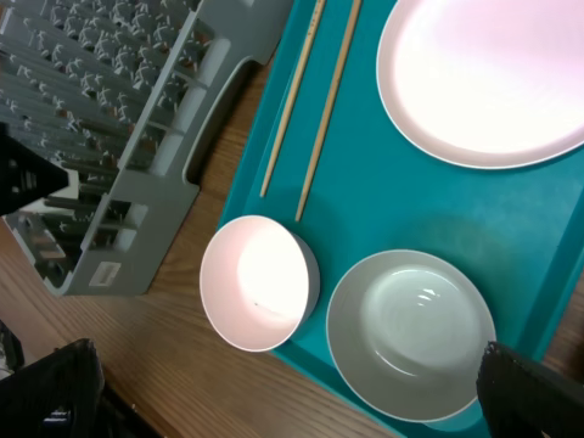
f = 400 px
Does point (x=213, y=251) appear closer to the camera than point (x=557, y=234) in this picture?
a. Yes
b. No
b. No
Which is farther from the spot the photo was taken from, point (x=268, y=144) or point (x=516, y=405)?
a. point (x=516, y=405)
b. point (x=268, y=144)
b. point (x=268, y=144)
Range to point (x=172, y=406)?
a. 76.3 centimeters
b. 45.1 centimeters
c. 129.3 centimeters
b. 45.1 centimeters
Can you measure point (x=268, y=144) to point (x=213, y=251)?
a. 12.6 centimeters
b. 23.5 centimeters
a. 12.6 centimeters
Where along the depth axis is point (x=224, y=48), counting from the camera?
a. 17.9 centimeters
b. 8.3 centimeters
c. 38.9 centimeters
d. 3.8 centimeters
c. 38.9 centimeters
